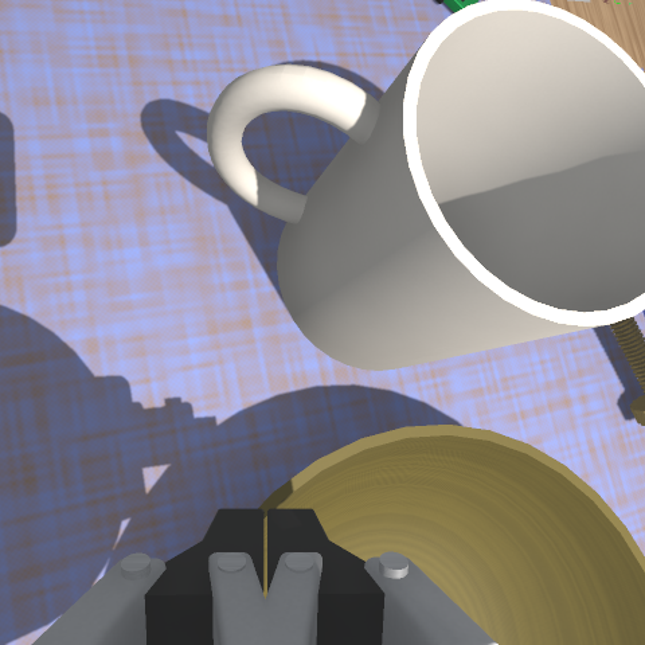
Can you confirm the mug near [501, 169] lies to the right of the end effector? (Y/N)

Y

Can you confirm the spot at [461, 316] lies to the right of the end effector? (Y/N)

Y

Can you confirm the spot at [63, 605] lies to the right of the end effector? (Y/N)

N

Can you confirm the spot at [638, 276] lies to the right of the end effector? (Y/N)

Y

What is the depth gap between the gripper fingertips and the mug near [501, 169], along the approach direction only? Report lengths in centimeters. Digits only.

8.2

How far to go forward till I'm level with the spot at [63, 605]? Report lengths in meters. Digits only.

0.042

